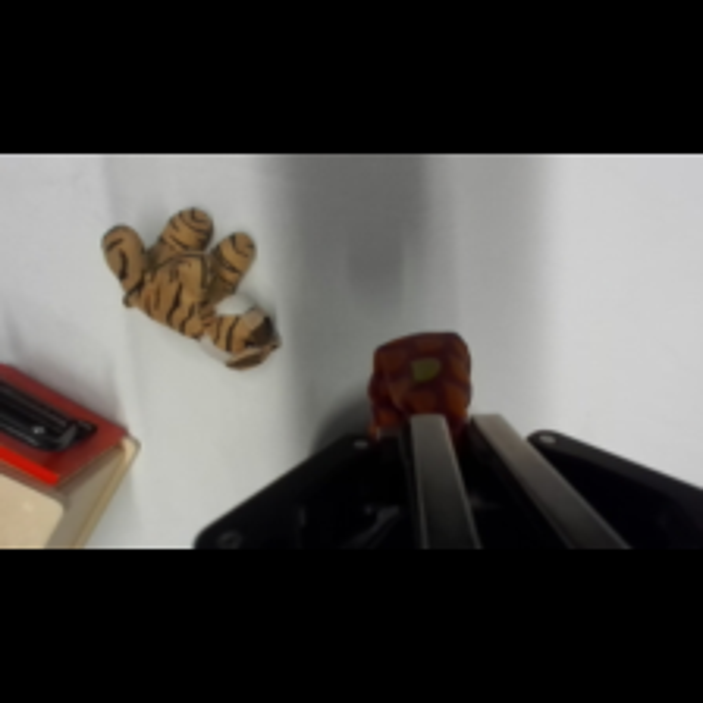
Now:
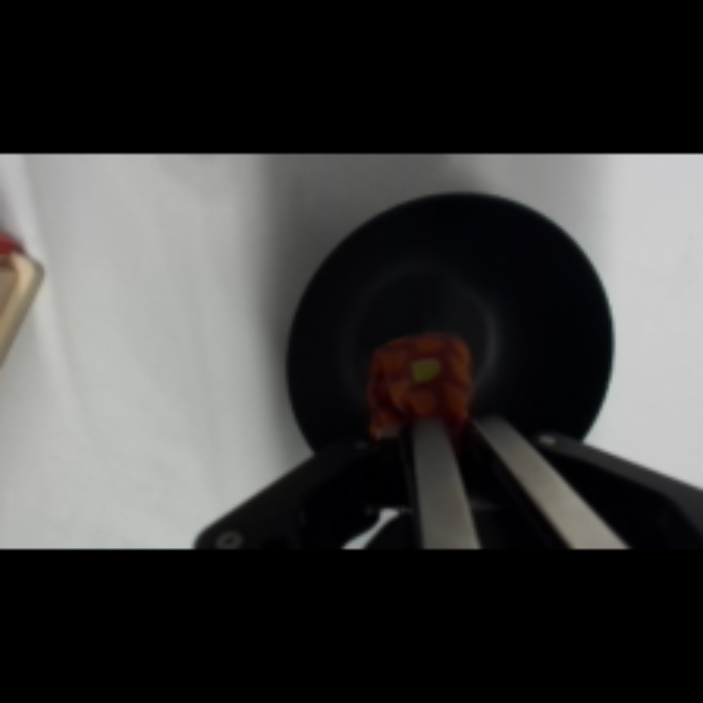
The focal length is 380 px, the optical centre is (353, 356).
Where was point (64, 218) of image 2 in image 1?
[155, 411]
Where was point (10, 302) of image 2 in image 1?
[119, 470]
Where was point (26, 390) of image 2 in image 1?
[121, 523]
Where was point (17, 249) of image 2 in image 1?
[124, 433]
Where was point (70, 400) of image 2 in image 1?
[150, 529]
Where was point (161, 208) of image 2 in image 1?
[220, 404]
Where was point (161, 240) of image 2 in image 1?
[219, 423]
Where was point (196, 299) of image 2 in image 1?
[240, 461]
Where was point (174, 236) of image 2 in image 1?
[227, 421]
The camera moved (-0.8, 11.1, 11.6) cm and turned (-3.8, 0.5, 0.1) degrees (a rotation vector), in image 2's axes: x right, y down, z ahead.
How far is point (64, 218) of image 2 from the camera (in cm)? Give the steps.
Same point in image 1: (155, 411)
Lens distortion: small
With the camera's turn undone = (155, 411) rotated by (3.8, -0.5, -0.1) degrees = (152, 386)
Parallax in y = 386 − 218 = 168 px
Pixels from centre = 386 − 356 = 30 px
Depth = (focal length × move down − pixels from centre × move ahead) / parallax = (380 × 11.1 − 30 × 11.6) / 168 = (4218 − 348) / 168 = 3870 / 168 = 23.0 cm
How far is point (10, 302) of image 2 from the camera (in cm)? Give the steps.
Same point in image 1: (119, 470)
Lens distortion: small
With the camera's turn undone = (119, 470) rotated by (3.8, -0.5, -0.1) degrees = (119, 444)
Parallax in y = 444 − 302 = 142 px
Pixels from centre = 444 − 356 = 88 px
Depth = (focal length × move down − pixels from centre × move ahead) / parallax = (380 × 11.1 − 88 × 11.6) / 142 = (4218 − 1020.8) / 142 = 3197.2 / 142 = 22.5 cm
